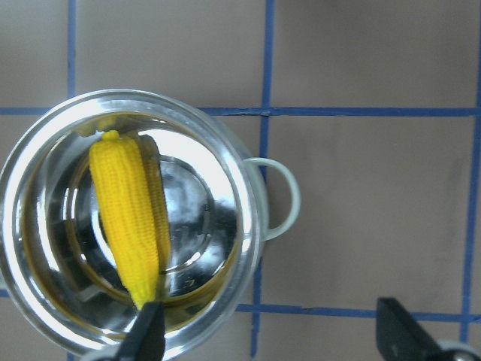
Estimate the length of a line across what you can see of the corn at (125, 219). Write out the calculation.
Real span: about 6.7 cm
Endpoints: (102, 223), (165, 213)
Apparent span = sqrt((165 - 102)^2 + (223 - 213)^2) = 64 px
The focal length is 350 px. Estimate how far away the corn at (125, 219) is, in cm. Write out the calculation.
Distance = focal length * real span / apparent span = 350 * 6.7 / 64 = 36.6 cm
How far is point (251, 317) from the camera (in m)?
0.432
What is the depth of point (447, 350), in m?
0.105
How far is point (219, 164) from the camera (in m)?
0.298
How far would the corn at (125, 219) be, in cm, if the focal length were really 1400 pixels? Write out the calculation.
Distance = focal length * real span / apparent span = 1400 * 6.7 / 64 = 146.6 cm
